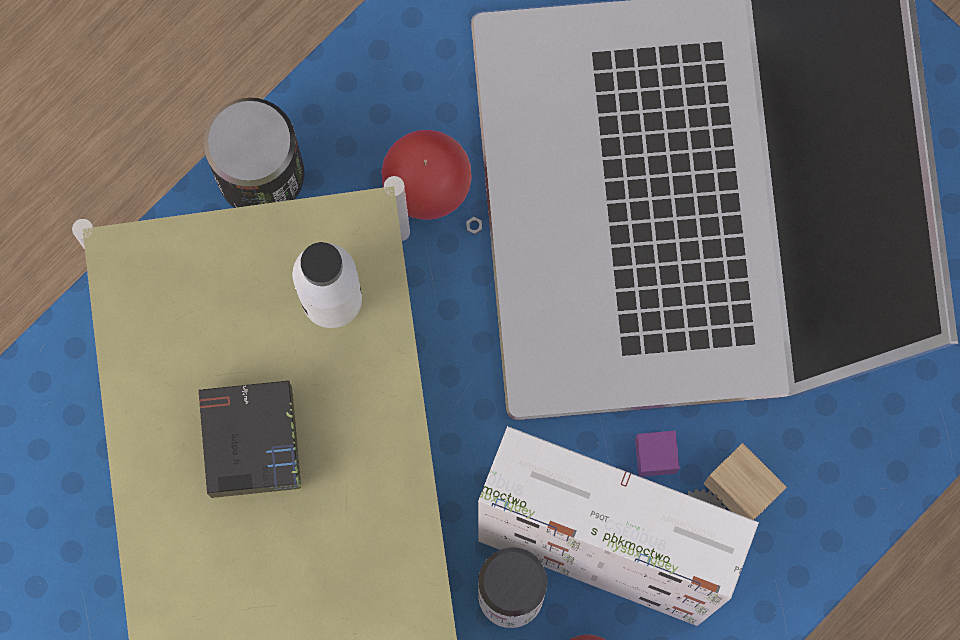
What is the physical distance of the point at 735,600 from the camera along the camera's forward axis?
6.628ft

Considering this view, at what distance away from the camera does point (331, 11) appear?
120.74 inches

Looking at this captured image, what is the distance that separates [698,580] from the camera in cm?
174.5

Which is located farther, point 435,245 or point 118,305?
point 435,245

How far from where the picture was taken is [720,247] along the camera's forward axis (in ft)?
6.77

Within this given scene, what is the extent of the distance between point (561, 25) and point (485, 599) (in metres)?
0.52

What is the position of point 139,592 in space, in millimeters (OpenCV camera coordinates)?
(-257, 206, 1864)

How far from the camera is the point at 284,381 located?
186.5cm

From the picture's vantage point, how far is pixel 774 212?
206.3 centimetres

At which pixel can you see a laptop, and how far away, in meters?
[707, 200], 2.072 meters

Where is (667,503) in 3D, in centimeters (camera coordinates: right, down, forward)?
(13.3, 13.1, 175.5)

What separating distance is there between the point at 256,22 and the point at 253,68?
59 millimetres

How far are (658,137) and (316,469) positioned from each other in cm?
43.3

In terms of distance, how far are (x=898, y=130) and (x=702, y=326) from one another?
250 millimetres

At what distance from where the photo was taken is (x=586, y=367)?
204.5 cm

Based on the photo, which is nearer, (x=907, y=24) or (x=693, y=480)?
(x=907, y=24)

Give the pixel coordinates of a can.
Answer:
[512,587]

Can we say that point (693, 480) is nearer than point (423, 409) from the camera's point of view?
No

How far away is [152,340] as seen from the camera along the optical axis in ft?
6.24
